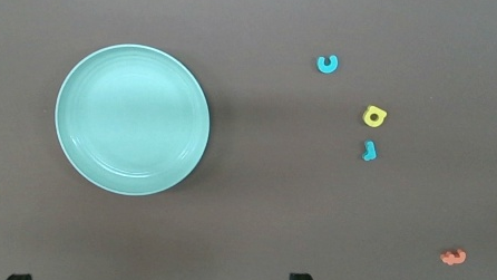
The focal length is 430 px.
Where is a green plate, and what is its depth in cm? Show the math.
Position in the image: (133, 119)
Opposite edges: (55, 120), (210, 120)
Apparent size = 210 - 55 = 155 px
Real size: about 19.8 cm
Depth = focal length * real size / apparent size = 430 * 19.8 / 155 = 54.9 cm
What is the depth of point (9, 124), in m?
0.584
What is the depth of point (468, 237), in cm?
59.2
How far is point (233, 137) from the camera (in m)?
0.574
